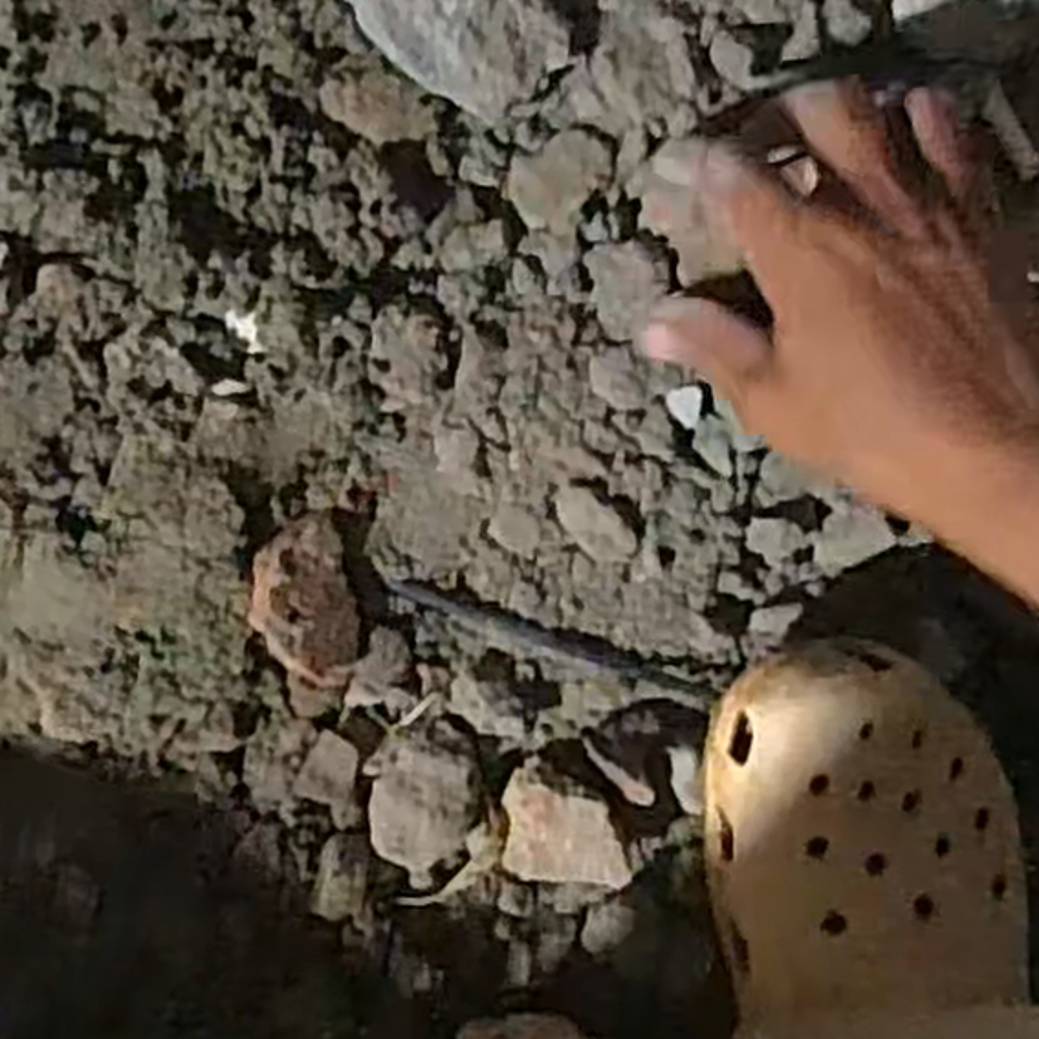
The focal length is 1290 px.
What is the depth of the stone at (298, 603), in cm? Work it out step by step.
Opposite edges: (289, 522), (330, 690)
Actual span ≈ 5.9 cm
Span in pixels = √((330 − 289)² + (690 − 522)²) = 173 px
Distance = focal length × actual span ÷ span in pixels = 1290 × 5.9 ÷ 173 = 44.0 cm
